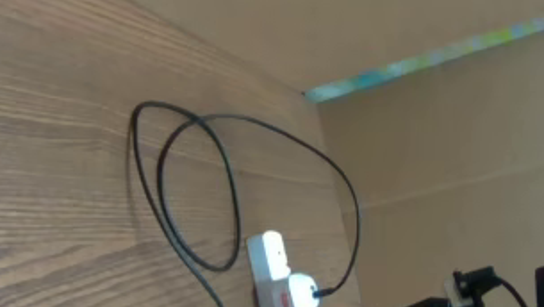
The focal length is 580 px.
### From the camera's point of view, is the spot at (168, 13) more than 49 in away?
No.

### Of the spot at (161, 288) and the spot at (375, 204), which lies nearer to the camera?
spot at (161, 288)

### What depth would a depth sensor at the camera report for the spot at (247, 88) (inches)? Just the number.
32.5

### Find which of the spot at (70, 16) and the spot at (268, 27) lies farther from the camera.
spot at (268, 27)

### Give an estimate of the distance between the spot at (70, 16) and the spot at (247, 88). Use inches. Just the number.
13.7

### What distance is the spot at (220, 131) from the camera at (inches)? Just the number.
28.0

